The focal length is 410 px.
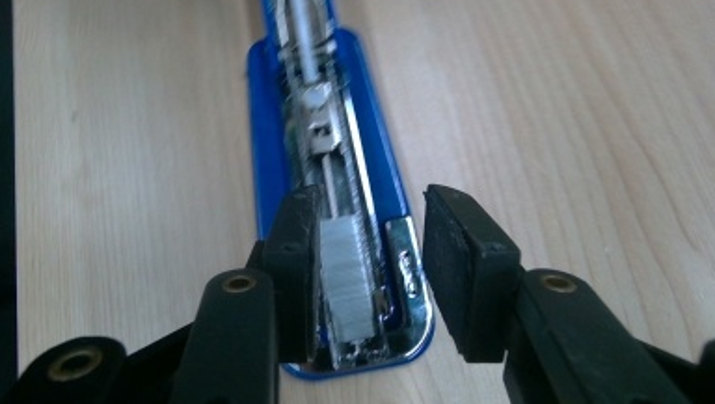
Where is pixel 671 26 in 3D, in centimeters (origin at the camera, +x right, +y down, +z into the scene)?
(14.0, -7.9, 18.5)

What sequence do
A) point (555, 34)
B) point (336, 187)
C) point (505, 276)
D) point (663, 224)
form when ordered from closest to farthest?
1. point (505, 276)
2. point (336, 187)
3. point (663, 224)
4. point (555, 34)

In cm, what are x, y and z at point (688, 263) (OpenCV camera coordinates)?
(12.6, 2.3, 15.8)

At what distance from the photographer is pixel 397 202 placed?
146 mm

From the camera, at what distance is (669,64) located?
18.0 centimetres

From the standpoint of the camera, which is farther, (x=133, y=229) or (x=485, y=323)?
(x=133, y=229)

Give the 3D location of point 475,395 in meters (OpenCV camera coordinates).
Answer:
(0.041, 0.068, 0.143)

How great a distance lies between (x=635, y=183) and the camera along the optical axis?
0.543 ft

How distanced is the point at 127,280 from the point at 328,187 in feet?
0.277

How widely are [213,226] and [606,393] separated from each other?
0.135m

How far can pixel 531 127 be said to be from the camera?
0.170 meters

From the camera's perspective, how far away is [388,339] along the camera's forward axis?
13.1cm

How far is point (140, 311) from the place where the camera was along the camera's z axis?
0.476 feet

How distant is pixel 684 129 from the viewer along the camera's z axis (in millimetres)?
172

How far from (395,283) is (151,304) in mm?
90

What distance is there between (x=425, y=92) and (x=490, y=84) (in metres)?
0.028

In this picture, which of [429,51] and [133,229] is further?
[429,51]

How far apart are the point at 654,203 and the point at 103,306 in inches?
8.48

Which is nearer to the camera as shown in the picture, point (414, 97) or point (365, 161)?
point (365, 161)

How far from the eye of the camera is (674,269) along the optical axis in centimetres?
15.7

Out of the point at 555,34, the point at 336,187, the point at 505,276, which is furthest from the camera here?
the point at 555,34

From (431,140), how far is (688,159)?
0.345 feet

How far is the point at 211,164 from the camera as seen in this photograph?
0.525 feet
